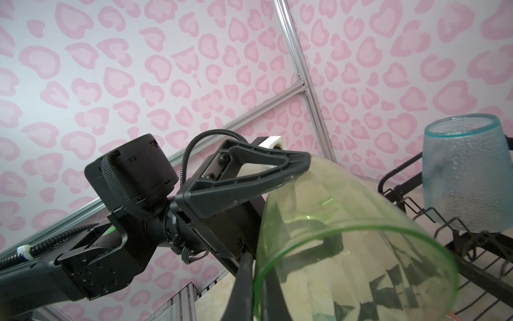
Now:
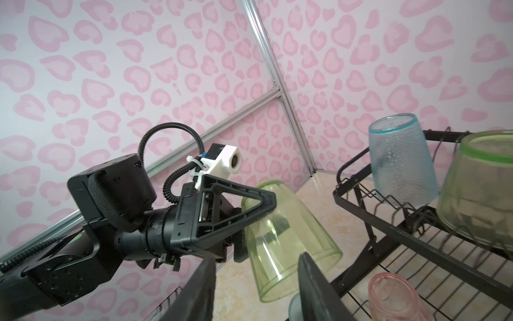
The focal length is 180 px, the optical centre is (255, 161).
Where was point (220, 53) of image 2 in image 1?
[243, 43]
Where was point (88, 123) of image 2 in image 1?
[109, 112]
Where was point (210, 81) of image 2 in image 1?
[231, 73]
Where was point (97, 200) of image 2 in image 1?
moved
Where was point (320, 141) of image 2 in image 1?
[346, 141]
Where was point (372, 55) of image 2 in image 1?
[419, 45]
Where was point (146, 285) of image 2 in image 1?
[158, 278]
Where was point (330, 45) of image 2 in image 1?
[368, 34]
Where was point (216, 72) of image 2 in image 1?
[238, 64]
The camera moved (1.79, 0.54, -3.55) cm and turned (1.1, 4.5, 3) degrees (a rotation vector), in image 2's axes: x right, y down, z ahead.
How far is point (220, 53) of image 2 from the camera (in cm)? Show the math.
Match in image 1: (243, 43)
Lens distortion: small, but non-square pixels can throw off triangulation
Depth by eye ≈ 65.7 cm
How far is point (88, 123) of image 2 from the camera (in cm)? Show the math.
Match in image 1: (109, 112)
Lens distortion: small
Corrected for the turn = (109, 112) rotated by (-1.1, -4.5, -3) degrees = (82, 121)
Shift in x = 82 - 88 = -6 px, too small to triangulate
Depth by eye ≈ 49.6 cm
